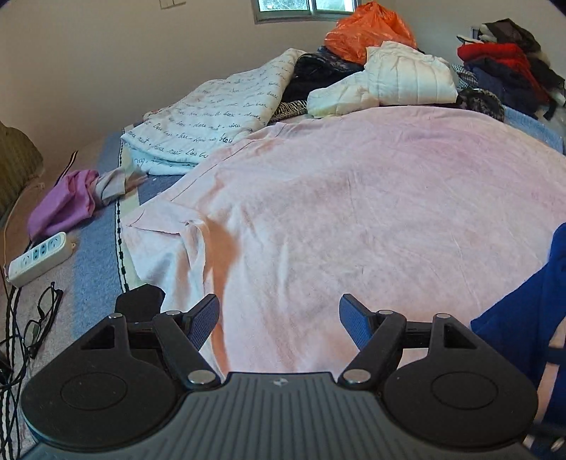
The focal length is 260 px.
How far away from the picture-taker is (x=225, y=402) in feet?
0.17

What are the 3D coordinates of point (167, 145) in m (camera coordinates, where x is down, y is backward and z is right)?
(-0.220, -0.578, -0.277)

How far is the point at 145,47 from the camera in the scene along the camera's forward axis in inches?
48.22

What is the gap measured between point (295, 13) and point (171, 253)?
2218mm

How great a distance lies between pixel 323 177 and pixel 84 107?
5.730 ft

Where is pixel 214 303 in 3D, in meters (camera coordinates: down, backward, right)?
(0.034, -0.129, -0.034)

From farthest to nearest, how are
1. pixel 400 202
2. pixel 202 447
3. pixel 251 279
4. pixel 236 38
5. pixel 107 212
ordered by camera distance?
1. pixel 236 38
2. pixel 107 212
3. pixel 400 202
4. pixel 251 279
5. pixel 202 447

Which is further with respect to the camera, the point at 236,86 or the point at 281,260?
the point at 236,86

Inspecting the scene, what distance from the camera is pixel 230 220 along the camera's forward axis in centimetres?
31.6

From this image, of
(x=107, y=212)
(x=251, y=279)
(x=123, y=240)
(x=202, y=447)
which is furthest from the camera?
(x=107, y=212)

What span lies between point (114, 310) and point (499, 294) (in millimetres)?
457

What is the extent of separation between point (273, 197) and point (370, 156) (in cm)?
19.5

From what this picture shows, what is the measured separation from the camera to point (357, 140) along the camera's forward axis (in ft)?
1.55

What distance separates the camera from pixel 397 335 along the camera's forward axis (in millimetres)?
78

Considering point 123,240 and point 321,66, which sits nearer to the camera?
point 123,240

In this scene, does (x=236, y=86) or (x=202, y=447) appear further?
(x=236, y=86)

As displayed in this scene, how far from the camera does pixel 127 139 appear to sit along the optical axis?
0.57 metres

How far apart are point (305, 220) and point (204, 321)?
213 millimetres

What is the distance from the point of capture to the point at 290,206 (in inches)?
12.75

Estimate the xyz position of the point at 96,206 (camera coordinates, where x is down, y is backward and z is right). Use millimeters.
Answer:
(-68, -494, -421)

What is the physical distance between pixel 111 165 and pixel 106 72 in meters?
1.09

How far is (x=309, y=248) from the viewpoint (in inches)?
11.02

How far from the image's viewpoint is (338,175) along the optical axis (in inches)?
14.21
